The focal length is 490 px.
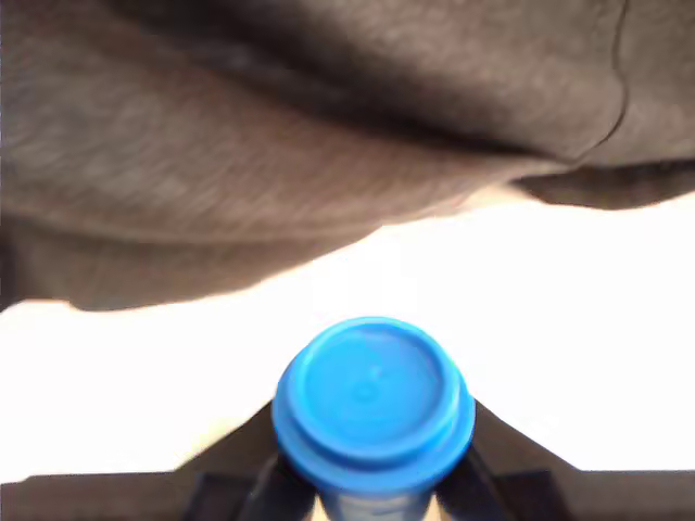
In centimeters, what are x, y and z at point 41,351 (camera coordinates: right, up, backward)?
(-15.1, -4.5, -24.2)

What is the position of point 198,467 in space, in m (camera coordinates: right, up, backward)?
(-0.025, -0.034, -0.080)

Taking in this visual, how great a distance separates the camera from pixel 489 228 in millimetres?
298

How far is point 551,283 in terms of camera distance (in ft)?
0.89

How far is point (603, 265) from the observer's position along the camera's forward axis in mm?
279

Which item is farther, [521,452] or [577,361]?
[577,361]

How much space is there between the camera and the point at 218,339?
0.810 feet

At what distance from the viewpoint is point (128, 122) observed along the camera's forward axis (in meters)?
0.18

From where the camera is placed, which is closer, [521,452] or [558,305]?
[521,452]

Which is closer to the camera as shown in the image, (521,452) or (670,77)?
(521,452)

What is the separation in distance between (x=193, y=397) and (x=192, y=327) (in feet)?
0.13

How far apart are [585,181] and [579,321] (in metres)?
0.10

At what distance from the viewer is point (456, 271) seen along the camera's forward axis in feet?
0.91

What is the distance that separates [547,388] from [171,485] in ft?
0.68

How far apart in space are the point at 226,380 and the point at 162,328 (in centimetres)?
4.7

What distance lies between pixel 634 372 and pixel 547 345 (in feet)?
0.13

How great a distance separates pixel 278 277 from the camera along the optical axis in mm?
269

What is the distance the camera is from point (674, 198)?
1.031 ft

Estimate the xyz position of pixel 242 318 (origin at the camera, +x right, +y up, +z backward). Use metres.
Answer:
(-0.056, -0.031, -0.254)

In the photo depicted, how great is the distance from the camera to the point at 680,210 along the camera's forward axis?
1.011ft

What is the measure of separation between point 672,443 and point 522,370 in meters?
0.07
